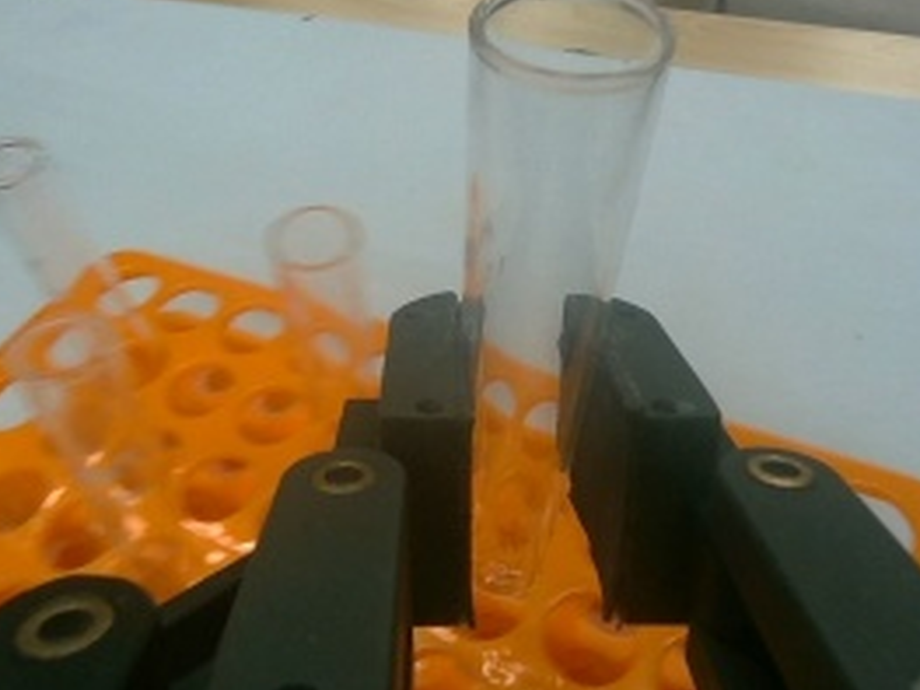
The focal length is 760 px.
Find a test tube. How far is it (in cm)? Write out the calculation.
Pixel: (316, 236)
Edges: (286, 314), (366, 307)
Apparent span = sqrt((366 - 286)^2 + (314 - 307)^2) = 80 px
Actual span ≈ 1.4 cm
Depth = focal length * actual span / apparent span = 760 * 1.4 / 80 = 13.3 cm
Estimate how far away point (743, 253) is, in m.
0.28
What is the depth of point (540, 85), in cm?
6.1
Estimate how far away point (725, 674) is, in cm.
7.3
